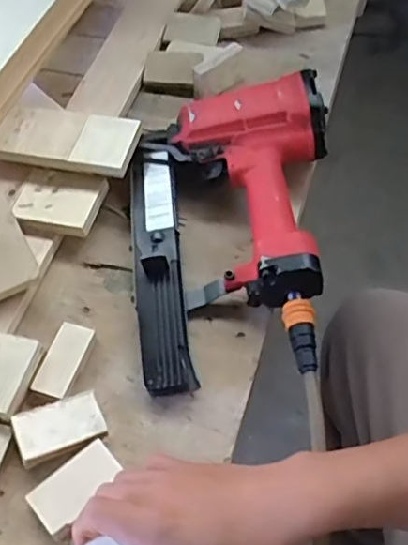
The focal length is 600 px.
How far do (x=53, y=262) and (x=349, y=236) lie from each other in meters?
1.100

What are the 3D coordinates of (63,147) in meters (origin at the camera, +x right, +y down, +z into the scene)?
(-0.147, -0.130, 0.630)

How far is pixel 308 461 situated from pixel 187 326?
0.192 m

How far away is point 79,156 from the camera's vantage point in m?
0.630

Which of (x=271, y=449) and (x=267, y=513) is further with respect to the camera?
(x=271, y=449)

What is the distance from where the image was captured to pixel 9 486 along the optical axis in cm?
48.3

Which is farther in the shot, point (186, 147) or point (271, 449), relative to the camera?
point (271, 449)

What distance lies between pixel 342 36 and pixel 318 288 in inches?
16.86

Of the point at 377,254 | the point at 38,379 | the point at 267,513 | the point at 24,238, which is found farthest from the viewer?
the point at 377,254

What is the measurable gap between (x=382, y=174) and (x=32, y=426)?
1.273 metres

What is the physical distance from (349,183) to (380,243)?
0.175m

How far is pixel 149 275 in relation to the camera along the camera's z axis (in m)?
0.567

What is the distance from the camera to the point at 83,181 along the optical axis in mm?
651

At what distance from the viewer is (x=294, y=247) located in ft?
1.745

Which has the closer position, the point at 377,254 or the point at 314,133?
the point at 314,133

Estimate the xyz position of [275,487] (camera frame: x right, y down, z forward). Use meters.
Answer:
(0.048, 0.144, 0.394)

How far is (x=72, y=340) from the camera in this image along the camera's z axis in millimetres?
546

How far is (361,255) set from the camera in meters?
1.564

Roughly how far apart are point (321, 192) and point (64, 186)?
1.049 meters

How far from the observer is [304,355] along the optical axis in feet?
1.618

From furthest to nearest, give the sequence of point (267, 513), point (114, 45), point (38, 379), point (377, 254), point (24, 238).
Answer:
point (377, 254), point (114, 45), point (24, 238), point (38, 379), point (267, 513)

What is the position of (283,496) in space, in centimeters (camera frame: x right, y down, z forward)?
(5.3, 14.8, 38.8)

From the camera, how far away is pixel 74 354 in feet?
1.765
